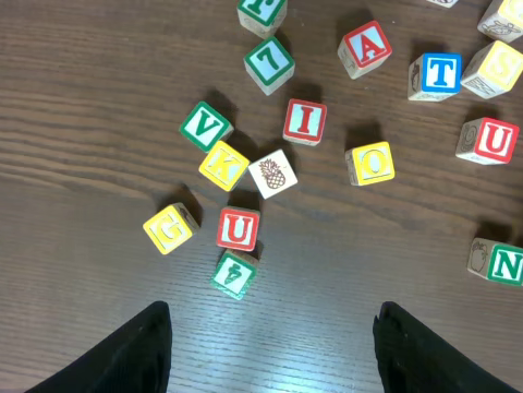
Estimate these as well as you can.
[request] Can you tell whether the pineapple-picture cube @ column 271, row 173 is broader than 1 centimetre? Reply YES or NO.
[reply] YES
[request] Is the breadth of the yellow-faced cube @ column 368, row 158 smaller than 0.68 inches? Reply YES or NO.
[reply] NO
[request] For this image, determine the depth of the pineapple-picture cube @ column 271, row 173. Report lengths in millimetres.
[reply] 278 millimetres
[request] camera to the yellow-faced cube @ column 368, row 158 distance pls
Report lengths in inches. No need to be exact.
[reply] 11 inches
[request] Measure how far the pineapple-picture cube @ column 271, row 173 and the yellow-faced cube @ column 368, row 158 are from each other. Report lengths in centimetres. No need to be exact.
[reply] 8 centimetres
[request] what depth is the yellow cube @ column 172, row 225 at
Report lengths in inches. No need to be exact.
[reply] 11 inches
